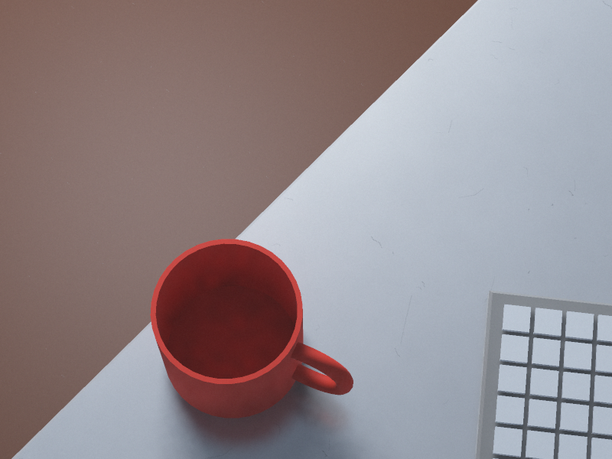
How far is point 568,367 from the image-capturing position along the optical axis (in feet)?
2.98

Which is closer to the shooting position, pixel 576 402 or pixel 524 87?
pixel 576 402

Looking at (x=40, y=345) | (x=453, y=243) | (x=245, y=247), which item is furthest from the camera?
(x=40, y=345)

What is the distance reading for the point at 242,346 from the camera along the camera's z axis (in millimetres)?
925

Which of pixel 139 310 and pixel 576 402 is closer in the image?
pixel 576 402

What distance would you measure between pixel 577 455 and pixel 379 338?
138mm

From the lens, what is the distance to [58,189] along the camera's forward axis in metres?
1.78

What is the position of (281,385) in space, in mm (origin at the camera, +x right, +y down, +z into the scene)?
(-15, 92, 890)

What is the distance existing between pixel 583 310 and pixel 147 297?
2.890ft

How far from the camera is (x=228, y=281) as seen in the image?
93.0 cm

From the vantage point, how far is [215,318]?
931mm

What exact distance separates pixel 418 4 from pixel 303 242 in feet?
3.16

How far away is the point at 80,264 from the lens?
1.74 meters

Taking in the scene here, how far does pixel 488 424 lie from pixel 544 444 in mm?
34

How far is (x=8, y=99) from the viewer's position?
1.82 m

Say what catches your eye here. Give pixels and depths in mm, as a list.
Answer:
- mug [236,330]: 929 mm

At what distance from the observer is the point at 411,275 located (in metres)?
0.94

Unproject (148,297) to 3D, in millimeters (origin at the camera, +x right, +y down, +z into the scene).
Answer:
(-180, 77, 1730)
